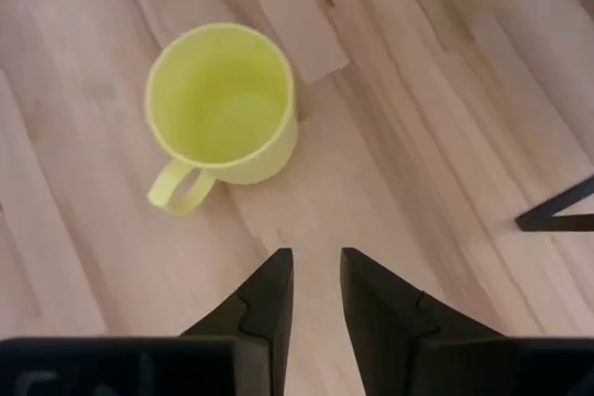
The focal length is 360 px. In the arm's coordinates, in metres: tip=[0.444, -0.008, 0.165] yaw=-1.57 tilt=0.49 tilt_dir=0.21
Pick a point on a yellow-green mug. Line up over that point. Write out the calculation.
Yellow-green mug: pixel (220, 94)
Spot straight below the gripper: (324, 251)
Gap right in the image ≈ -0.081 m
Gap up in the image ≈ 0.124 m
Image right, in the arm's axes = (cos(yaw), sin(yaw)) = (cos(-1.57), sin(-1.57)) = (0.001, -1.000)
Image up, in the arm's axes = (-sin(yaw), cos(yaw)) = (1.000, 0.001)
Move = gap right · image right + gap up · image up = -0.081 · (0.001, -1.000) + 0.124 · (1.000, 0.001) = (0.124, 0.081) m
Goal = tip + move = (0.444, -0.008) + (0.124, 0.081) = (0.568, 0.073) m
Length of the move = √(0.124² + 0.081²) = 0.148 m
Already lined up (within 0.02 m)? 0.148 ≥ 0.02, so no
